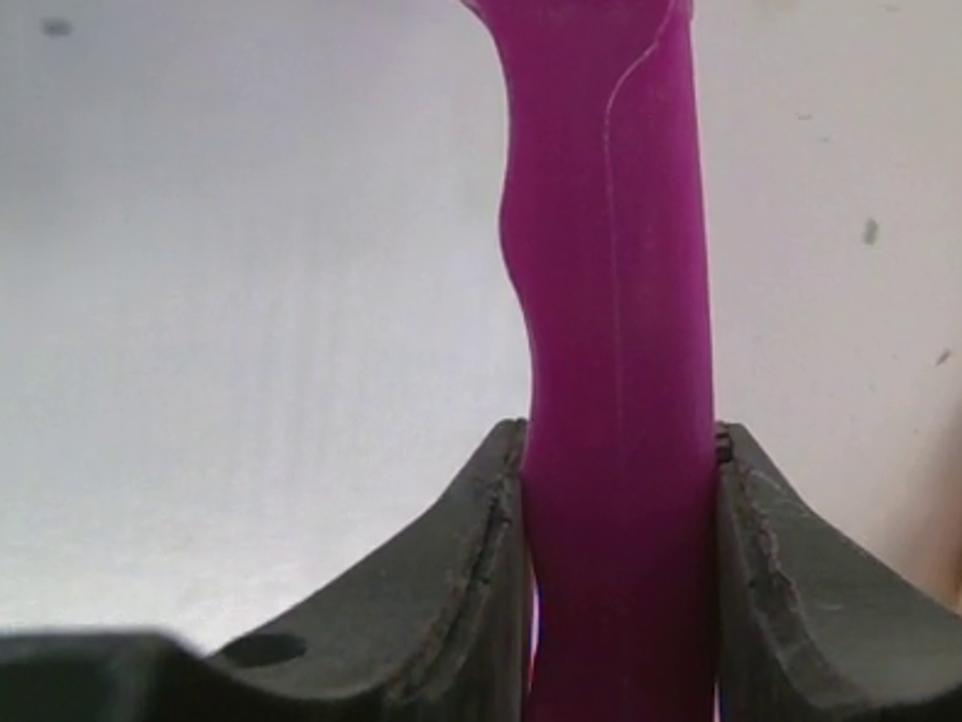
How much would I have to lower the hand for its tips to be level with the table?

approximately 2.5 inches

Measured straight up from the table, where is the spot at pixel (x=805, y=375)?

approximately 0.0 inches

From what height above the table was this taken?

approximately 6.7 inches

